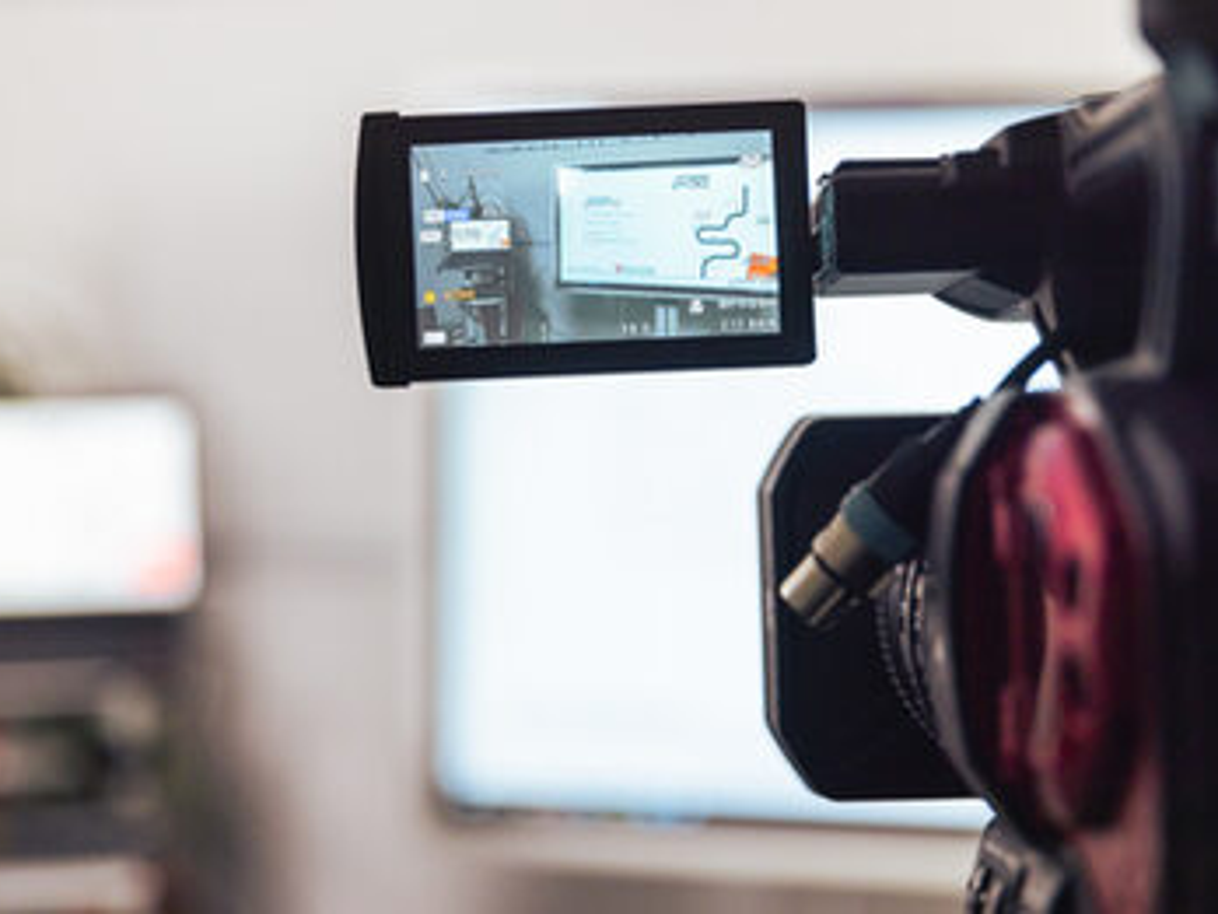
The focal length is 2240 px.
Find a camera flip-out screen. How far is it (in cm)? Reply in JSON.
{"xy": [582, 243], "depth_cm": 47.7}
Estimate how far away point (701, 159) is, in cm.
47.0
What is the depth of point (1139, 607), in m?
0.36
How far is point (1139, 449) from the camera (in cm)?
36.4
